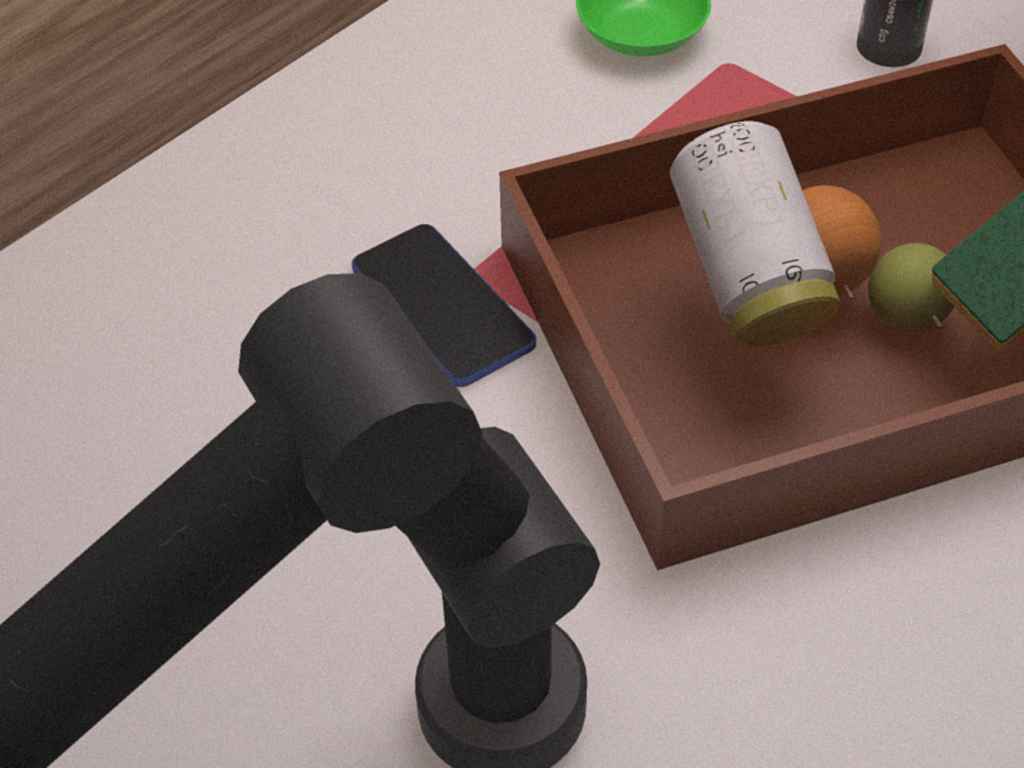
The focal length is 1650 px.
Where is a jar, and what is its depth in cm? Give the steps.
Position in the image: (755, 234)
Edges: (713, 130), (794, 338)
Size in pixels = √((794 − 713)² + (338 − 130)²) = 223 px
Actual size ≈ 14.5 cm
Distance = focal length × actual size / size in pixels = 1650 × 14.5 / 223 = 107.3 cm
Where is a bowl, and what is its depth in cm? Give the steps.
Position in the image: (643, 23)
Edges: (586, 28), (701, 28)
Size in pixels = 701 − 586 = 115 px
Actual size ≈ 9.2 cm
Distance = focal length × actual size / size in pixels = 1650 × 9.2 / 115 = 132.0 cm
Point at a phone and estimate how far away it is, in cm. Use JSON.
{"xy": [448, 304], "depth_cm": 116.9}
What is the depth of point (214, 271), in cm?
120.5
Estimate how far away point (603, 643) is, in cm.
100.2
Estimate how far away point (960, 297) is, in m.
1.07
